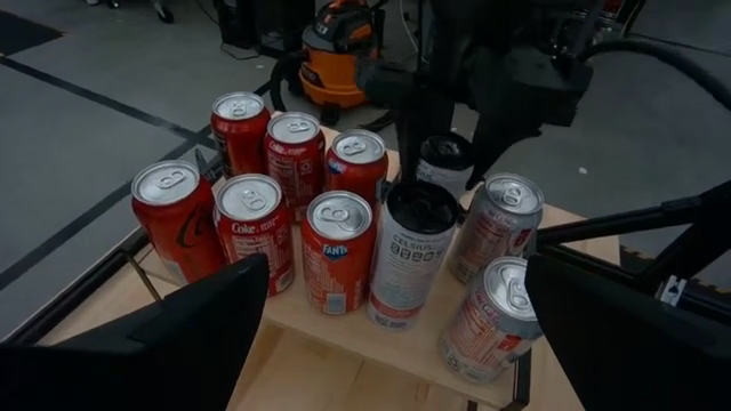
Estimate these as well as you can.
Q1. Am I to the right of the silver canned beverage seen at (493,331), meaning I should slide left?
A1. no

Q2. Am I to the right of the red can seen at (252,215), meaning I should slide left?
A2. yes

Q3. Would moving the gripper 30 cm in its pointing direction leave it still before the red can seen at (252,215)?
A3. no

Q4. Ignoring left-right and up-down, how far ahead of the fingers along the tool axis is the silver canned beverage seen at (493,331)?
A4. 5.2 in

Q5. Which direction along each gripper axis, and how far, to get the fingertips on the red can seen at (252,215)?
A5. left by 4.1 in, down by 2.1 in, forward by 7.3 in

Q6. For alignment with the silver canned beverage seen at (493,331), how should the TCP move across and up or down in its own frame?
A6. right by 3.3 in, down by 4.9 in

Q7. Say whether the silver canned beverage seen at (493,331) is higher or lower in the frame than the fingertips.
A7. lower

